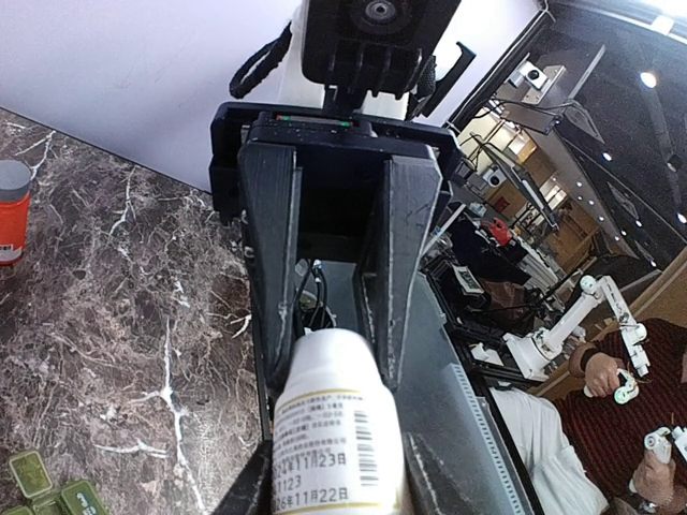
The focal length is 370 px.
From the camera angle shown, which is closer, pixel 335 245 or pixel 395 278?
pixel 395 278

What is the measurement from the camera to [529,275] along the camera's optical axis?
358.0cm

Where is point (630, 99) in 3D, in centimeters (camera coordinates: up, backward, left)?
(174.5, -283.8, -322.5)

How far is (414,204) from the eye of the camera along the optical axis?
12.0cm

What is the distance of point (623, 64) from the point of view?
2600 millimetres

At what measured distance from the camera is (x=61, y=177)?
1.445 feet

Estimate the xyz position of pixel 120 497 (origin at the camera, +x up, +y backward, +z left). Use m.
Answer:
(-0.206, -0.235, 0.185)

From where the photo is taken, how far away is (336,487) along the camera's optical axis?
64mm

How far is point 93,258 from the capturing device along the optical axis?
397mm

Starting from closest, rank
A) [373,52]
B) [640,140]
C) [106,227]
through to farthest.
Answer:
[373,52]
[106,227]
[640,140]

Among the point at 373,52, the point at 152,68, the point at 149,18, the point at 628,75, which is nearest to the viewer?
the point at 373,52

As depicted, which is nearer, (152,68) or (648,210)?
(152,68)

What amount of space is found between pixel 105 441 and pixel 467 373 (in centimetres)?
72.1

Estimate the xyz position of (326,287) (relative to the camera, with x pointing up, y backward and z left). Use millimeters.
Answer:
(-50, -673, 14)

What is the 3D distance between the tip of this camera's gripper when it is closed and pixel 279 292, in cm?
5.0

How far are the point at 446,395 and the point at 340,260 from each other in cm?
58.4

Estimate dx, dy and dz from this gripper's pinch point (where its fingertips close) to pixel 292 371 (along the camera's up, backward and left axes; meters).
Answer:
(0.024, -0.002, 0.014)

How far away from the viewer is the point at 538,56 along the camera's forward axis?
0.62 meters

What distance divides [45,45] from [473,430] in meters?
1.09

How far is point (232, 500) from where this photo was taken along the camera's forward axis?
0.203 feet

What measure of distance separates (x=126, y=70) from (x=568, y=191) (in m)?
5.55

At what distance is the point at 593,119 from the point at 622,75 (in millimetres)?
1156

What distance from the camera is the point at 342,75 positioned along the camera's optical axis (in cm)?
9.8

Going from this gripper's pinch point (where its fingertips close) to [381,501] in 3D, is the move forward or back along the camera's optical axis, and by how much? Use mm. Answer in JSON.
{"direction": "back", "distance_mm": 30}

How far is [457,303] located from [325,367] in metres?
3.20

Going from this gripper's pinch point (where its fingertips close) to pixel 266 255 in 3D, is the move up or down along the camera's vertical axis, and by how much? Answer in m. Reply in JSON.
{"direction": "up", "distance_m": 0.055}

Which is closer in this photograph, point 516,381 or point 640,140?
point 516,381
